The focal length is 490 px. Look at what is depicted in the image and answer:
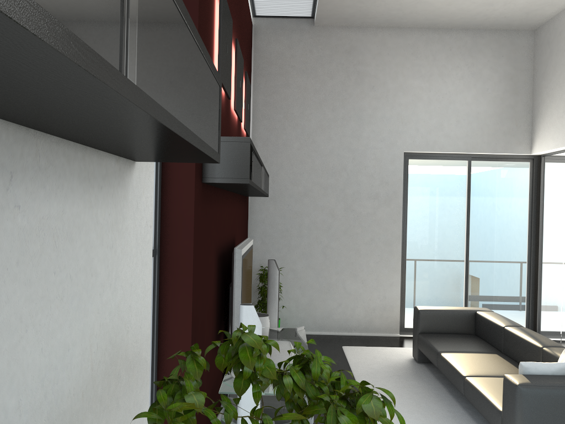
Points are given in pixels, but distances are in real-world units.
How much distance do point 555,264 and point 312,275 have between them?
11.0 ft

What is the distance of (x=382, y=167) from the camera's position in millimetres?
7145

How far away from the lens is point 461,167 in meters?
7.24

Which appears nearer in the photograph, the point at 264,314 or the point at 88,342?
the point at 88,342

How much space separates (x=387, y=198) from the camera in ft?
23.4

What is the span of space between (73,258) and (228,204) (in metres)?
3.41

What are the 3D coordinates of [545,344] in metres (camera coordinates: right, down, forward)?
(2.35, 1.19, 4.37)

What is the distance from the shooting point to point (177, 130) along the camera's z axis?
42.1 inches

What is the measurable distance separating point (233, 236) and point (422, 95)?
3.80 metres

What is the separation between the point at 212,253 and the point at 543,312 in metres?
5.50

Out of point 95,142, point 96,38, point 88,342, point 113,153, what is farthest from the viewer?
point 113,153

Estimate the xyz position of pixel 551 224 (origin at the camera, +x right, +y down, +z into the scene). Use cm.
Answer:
(376, 17, 684)

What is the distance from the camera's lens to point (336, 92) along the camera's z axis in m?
7.14

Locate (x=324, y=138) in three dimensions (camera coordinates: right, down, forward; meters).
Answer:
(0.62, -1.07, 7.15)

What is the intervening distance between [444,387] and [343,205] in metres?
2.94

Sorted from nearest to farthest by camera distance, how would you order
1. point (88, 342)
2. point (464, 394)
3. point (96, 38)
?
point (96, 38) → point (88, 342) → point (464, 394)

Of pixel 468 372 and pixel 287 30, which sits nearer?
pixel 468 372

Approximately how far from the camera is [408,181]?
724 cm

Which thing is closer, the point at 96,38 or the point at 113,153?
the point at 96,38

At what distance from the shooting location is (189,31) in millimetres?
1182

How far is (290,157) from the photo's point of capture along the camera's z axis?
7.15 m

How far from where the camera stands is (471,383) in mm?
4158

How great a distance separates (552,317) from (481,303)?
921 mm
